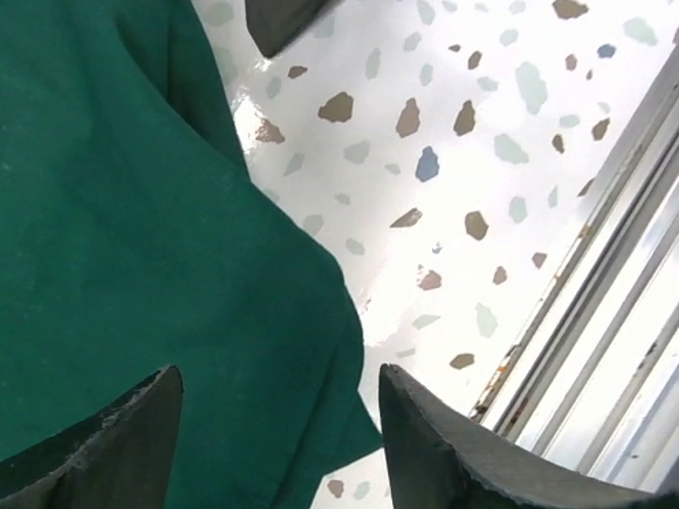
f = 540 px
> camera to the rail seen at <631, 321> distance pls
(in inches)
12
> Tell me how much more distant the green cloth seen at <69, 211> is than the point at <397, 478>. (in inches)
4
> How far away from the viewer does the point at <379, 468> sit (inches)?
12
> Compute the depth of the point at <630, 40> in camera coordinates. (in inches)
12
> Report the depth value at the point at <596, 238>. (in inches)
12
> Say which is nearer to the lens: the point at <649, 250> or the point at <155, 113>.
point at <155, 113>
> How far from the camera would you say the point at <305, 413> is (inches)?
9
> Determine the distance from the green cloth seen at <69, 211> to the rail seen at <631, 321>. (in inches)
12
